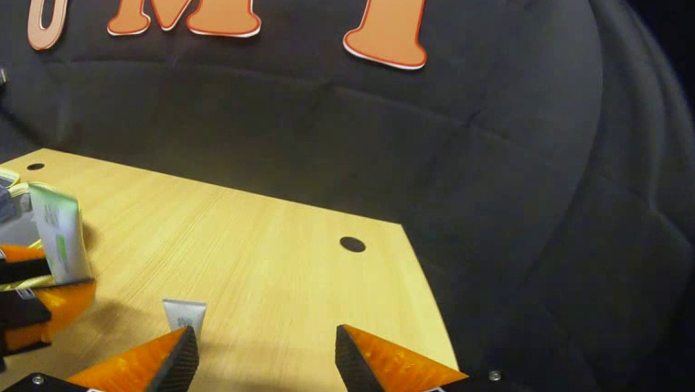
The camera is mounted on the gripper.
Measured from the camera, the point at (x=233, y=255) is 41.1 cm away.
Measured in 3D, the distance from the point at (x=300, y=28) to the point at (x=76, y=63) is 54.7 cm.
Straight-line distance, the point at (x=368, y=184) to the point at (x=178, y=227): 39.6 cm.
Measured point to point, the point at (x=428, y=299) and the point at (x=5, y=140) are 110.2 cm apart.
From where the picture was taken, the point at (x=428, y=299) is about 46.4 cm away.
From where the picture was taken, the point at (x=368, y=184) is about 65.2 cm away.
